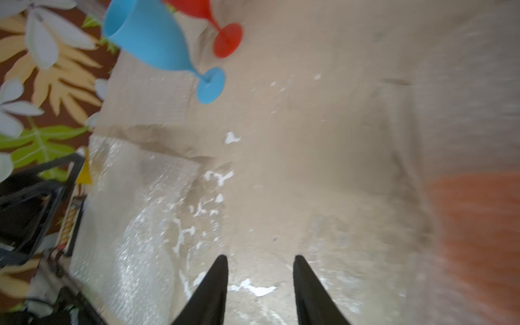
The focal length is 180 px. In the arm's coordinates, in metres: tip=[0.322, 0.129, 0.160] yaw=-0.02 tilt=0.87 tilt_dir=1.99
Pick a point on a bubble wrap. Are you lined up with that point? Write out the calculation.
Bubble wrap: pixel (122, 263)
Where the gripper would land, going straight down: (315, 242)
Error right in the image ≈ -0.391 m
Error up in the image ≈ -0.055 m
Image right, in the arm's axes = (cos(yaw), sin(yaw)) = (cos(-0.02), sin(-0.02)) = (1.000, -0.020)
Image up, in the arm's axes = (-sin(yaw), cos(yaw)) = (0.020, 1.000)
Move = error right × image right + error up × image up = -0.391 × (1.000, -0.020) + (-0.055) × (0.020, 1.000) = (-0.392, -0.047) m
New position = tip + move = (0.322, 0.129) + (-0.392, -0.047) = (-0.070, 0.082) m
Length of the move = √((-0.392)² + (-0.047)²) = 0.395 m
Lined up (within 0.02 m)? 0.395 ≥ 0.02, so no
